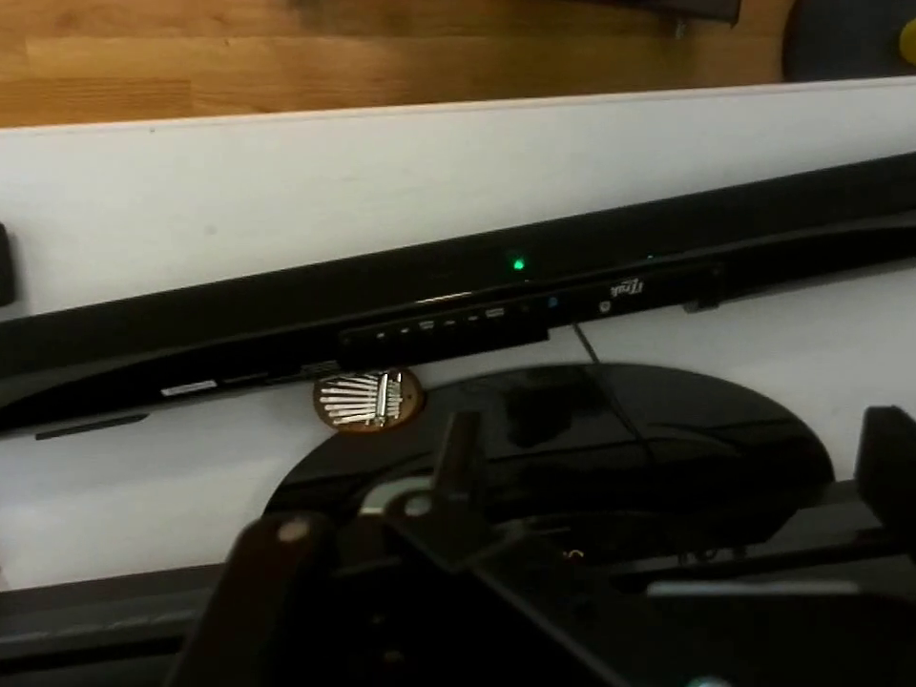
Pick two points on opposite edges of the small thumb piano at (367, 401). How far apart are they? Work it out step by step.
Physical size: about 7.1 cm
Endpoints: (315, 407), (424, 395)
Size in pixels = sqrt((424 - 315)^2 + (407 - 395)^2) = 110 px
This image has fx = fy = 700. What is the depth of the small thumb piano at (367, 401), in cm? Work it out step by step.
Depth = focal length * physical size / size in pixels = 700 * 7.1 / 110 = 45.2 cm
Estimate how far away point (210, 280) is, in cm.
46.3
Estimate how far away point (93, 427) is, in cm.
41.8
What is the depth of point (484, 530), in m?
0.106
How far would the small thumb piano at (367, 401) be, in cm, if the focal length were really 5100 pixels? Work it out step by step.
Depth = focal length * physical size / size in pixels = 5100 * 7.1 / 110 = 329.2 cm
